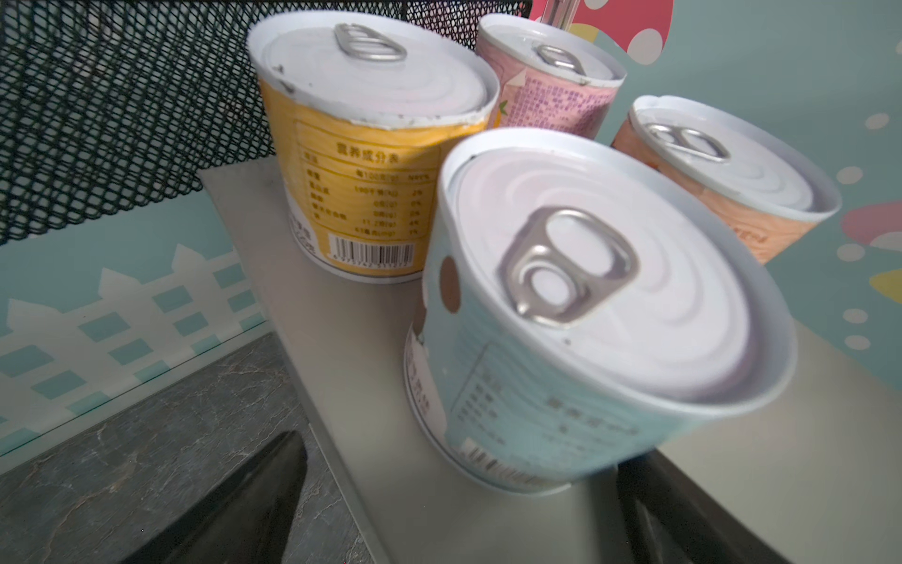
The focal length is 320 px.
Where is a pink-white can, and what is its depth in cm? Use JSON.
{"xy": [562, 79], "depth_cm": 13.1}
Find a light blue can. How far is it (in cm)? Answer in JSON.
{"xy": [678, 363], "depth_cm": 5.1}
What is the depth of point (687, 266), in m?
0.068
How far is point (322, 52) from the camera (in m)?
0.096
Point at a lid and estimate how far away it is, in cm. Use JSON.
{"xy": [537, 43], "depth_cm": 15.2}
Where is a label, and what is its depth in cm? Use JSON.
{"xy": [358, 175], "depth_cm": 8.9}
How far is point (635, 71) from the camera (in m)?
0.478
